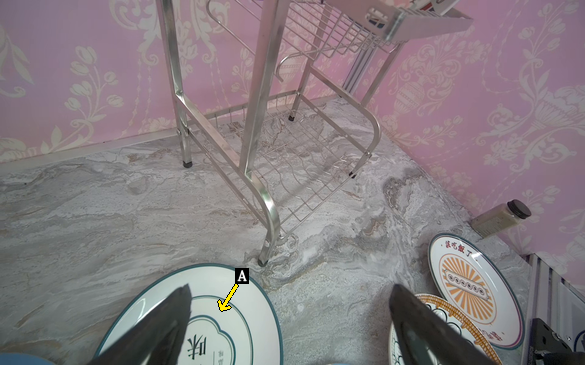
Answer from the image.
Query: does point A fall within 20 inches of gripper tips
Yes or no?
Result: yes
